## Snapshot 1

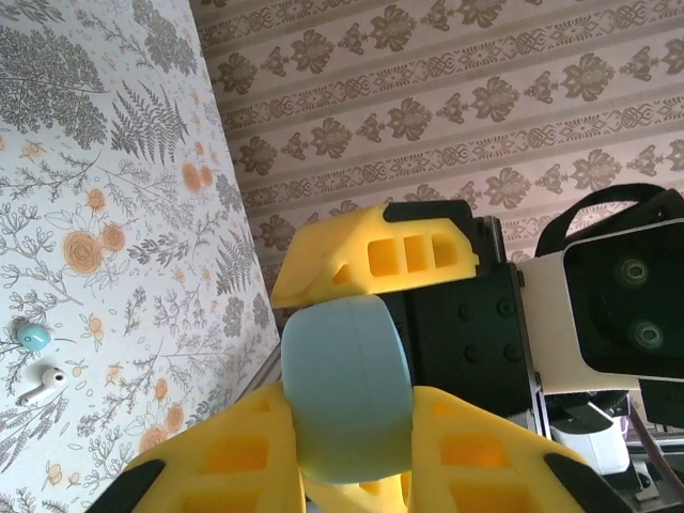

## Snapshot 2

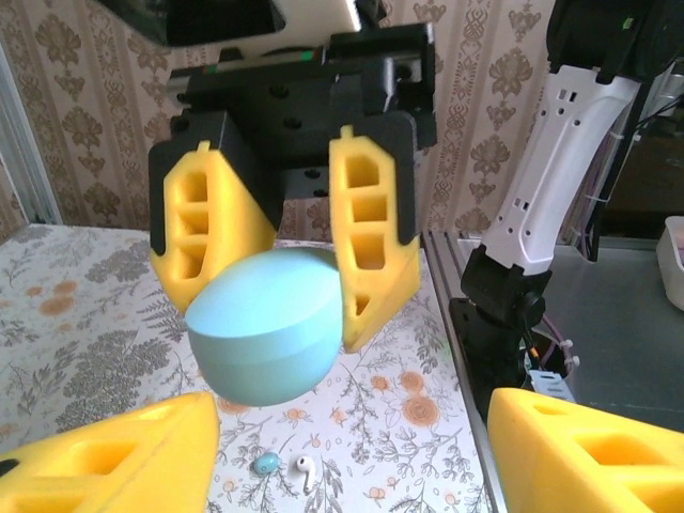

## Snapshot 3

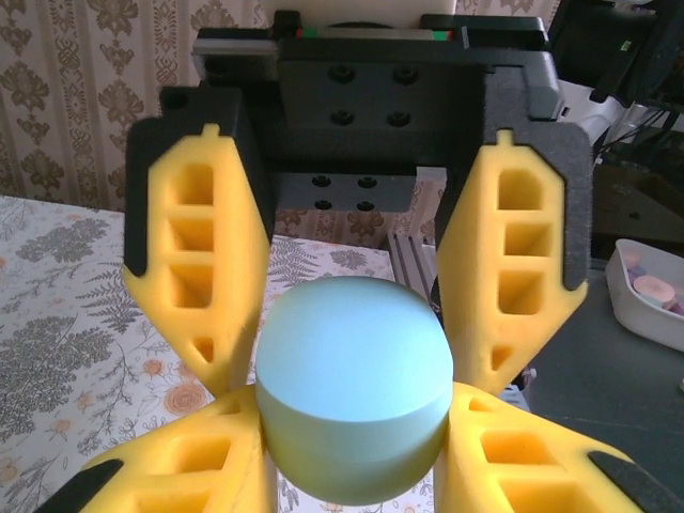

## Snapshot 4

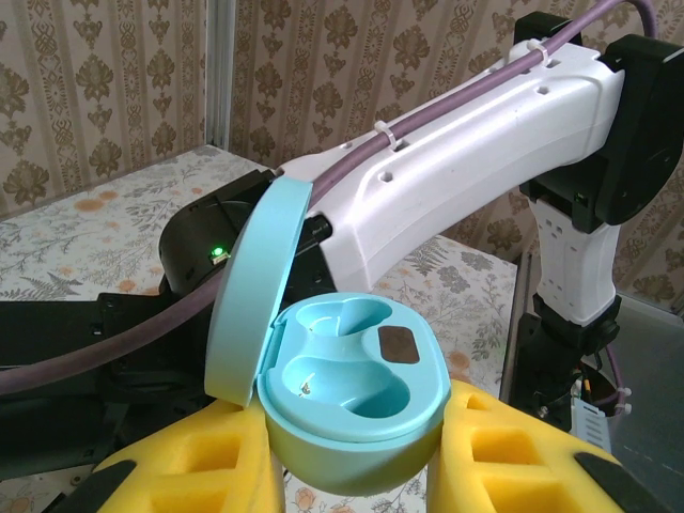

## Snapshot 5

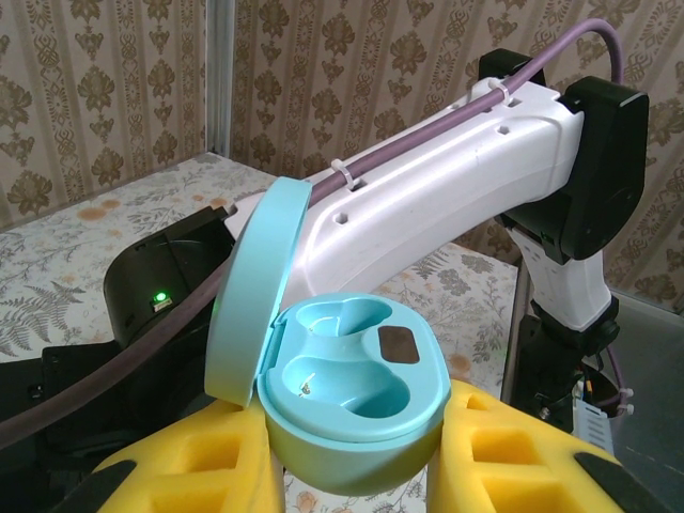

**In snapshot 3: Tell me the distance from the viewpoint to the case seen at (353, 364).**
75 mm

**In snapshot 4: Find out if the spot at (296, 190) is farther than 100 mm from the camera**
no

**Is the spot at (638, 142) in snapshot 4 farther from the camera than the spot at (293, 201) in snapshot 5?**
yes

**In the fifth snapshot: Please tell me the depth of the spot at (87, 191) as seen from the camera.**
732 mm

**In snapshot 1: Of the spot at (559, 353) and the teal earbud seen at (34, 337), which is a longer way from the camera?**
the teal earbud seen at (34, 337)

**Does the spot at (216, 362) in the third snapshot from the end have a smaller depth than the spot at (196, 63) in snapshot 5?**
yes

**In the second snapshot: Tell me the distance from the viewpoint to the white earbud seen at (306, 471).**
390 mm

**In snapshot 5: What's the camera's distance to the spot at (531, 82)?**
234 mm

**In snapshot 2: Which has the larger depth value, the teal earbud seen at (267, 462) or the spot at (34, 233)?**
the spot at (34, 233)

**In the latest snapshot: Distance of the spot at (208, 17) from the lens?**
834 mm

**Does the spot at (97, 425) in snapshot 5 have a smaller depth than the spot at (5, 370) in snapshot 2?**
yes

